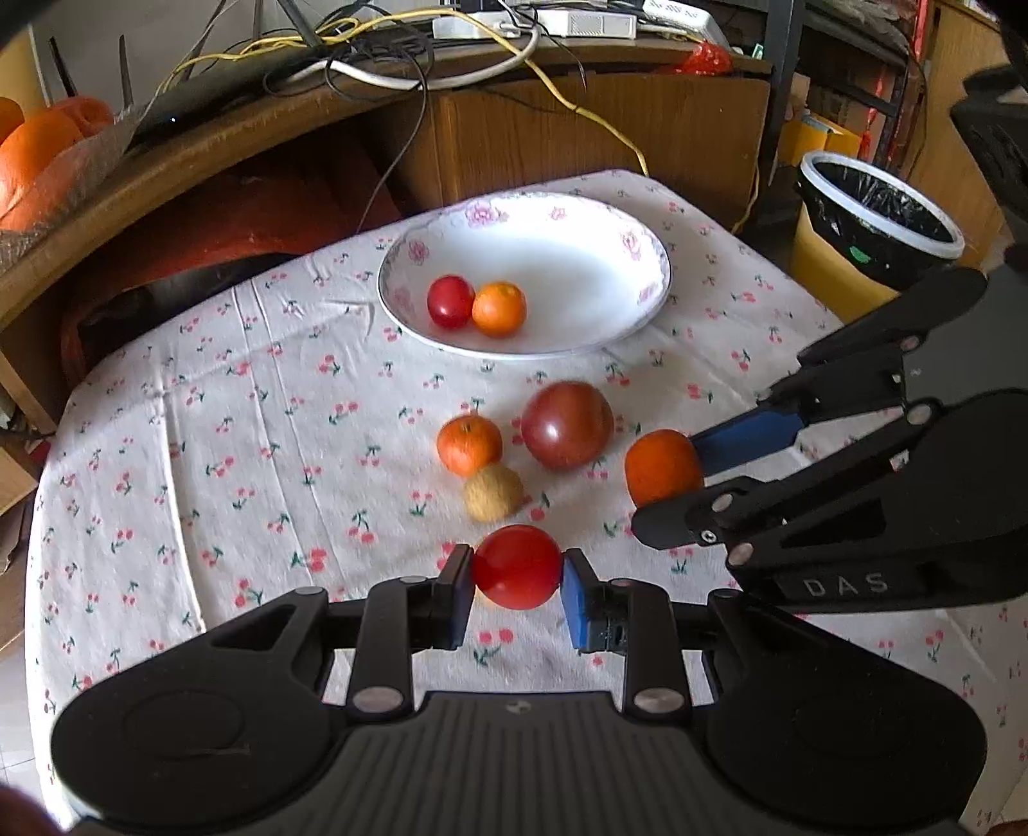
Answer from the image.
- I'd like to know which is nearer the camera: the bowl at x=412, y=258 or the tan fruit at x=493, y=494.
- The tan fruit.
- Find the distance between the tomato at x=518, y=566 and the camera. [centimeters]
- Roughly 14.0 centimeters.
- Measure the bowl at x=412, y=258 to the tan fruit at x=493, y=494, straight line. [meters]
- Roughly 0.191 meters.
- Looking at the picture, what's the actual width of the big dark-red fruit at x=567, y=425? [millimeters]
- Roughly 42 millimeters.
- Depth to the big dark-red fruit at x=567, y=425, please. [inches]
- Roughly 8.1 inches.
